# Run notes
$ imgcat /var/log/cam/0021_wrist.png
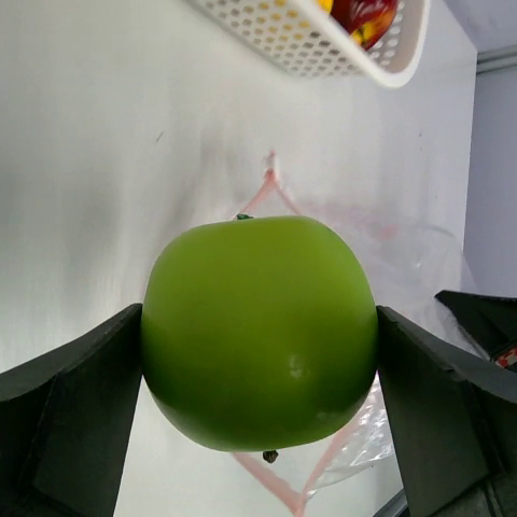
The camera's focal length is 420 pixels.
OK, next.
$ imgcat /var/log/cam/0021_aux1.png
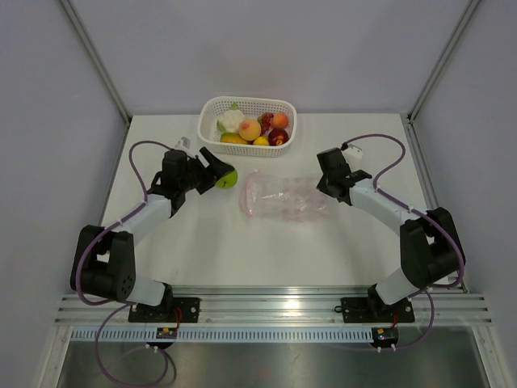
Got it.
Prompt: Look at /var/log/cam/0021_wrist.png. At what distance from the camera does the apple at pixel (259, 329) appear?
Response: 10.6 centimeters

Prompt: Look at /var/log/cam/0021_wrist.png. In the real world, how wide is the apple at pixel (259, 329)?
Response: 6.8 centimeters

